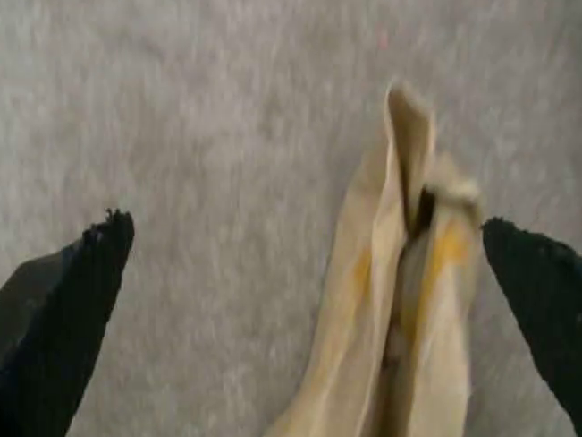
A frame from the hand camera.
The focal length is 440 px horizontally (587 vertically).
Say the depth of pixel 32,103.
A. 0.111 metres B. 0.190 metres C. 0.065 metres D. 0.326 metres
D
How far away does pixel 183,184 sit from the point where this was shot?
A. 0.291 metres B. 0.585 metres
A
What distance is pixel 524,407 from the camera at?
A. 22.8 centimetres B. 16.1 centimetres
A
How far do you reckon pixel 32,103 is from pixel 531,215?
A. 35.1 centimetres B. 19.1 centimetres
A
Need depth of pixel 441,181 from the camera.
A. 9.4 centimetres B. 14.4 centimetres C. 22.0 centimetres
C
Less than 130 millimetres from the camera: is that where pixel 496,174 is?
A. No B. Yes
A
